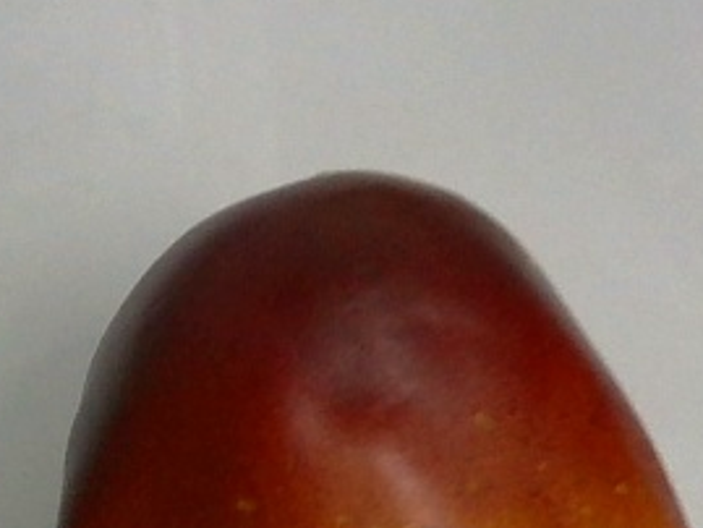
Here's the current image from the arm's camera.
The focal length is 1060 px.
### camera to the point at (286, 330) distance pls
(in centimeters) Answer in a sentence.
Measured from the camera, the point at (286, 330) is 9.1 centimeters away.

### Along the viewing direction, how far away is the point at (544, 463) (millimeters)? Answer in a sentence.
From the viewpoint of this photo, the point at (544, 463) is 86 millimeters away.

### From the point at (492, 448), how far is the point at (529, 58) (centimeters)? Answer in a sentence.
A straight line from the point at (492, 448) to the point at (529, 58) would be 13.4 centimeters long.

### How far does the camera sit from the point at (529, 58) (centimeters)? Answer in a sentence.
The camera is separated from the point at (529, 58) by 20.6 centimeters.

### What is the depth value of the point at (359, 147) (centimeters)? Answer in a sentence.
The point at (359, 147) lies at roughly 18.9 centimeters from the camera.

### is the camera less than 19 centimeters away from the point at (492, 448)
Yes

